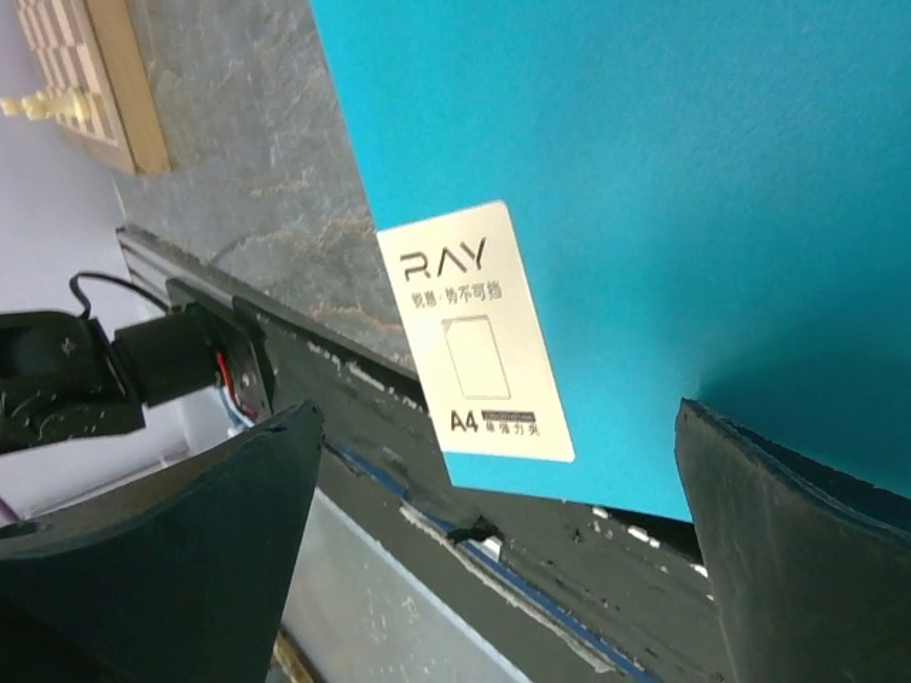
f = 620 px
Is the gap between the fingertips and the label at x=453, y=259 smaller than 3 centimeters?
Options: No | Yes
No
